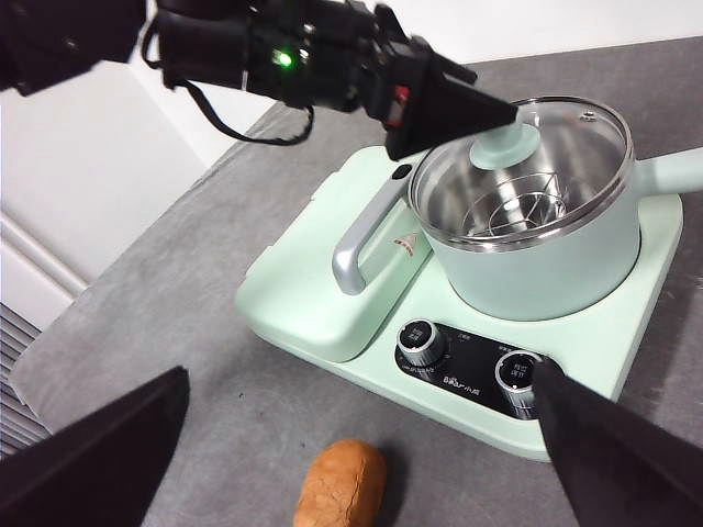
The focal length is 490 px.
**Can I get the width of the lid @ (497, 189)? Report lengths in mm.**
82 mm

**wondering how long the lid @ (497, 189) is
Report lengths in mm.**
151 mm

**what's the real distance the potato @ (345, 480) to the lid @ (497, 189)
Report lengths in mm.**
244 mm

